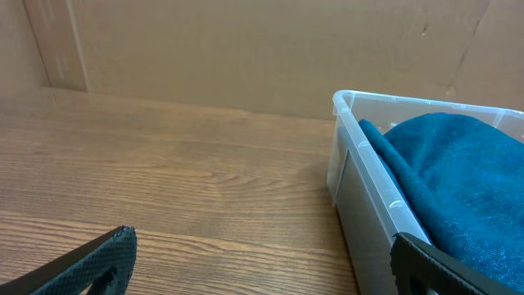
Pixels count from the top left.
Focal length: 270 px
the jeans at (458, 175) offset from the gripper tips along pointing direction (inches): 5.9
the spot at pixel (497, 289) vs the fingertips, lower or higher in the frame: lower
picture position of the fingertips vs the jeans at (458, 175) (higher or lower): lower
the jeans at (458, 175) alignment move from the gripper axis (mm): right: 193, down: 65
